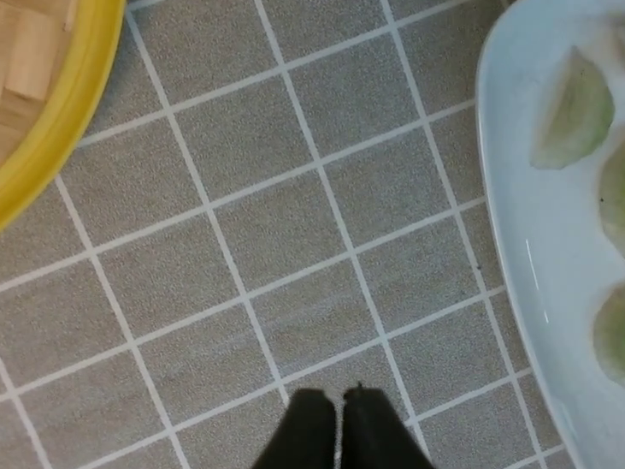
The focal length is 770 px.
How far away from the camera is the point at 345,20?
30.7 centimetres

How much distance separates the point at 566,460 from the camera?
0.346 meters

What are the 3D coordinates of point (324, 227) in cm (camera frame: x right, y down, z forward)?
(0.5, -0.3, 31.4)

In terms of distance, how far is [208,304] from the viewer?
30.8 cm

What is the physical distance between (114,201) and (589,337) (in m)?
0.208

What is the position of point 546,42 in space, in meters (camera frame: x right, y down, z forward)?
(0.093, -0.077, 0.310)

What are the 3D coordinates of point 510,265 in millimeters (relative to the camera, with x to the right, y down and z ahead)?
(80, 13, 312)

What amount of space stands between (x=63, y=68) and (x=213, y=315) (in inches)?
4.26

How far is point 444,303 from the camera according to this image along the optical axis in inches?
12.86

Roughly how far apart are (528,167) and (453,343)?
8.1cm

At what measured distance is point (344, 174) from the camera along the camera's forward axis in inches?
12.32

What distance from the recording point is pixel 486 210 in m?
0.325

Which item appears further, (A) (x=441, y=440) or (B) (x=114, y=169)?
(A) (x=441, y=440)

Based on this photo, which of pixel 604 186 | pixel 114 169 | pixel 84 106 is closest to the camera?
pixel 84 106

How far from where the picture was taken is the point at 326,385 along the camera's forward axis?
1.052 feet

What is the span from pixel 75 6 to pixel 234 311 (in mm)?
127

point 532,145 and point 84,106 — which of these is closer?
point 84,106

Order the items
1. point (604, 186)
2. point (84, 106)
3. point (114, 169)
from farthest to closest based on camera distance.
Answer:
point (604, 186) → point (114, 169) → point (84, 106)

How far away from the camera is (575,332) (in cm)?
33.4

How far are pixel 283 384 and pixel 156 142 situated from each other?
0.110 meters

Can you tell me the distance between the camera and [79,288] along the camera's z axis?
0.298 metres

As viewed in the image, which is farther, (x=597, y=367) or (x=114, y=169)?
(x=597, y=367)

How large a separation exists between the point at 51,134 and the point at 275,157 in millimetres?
84
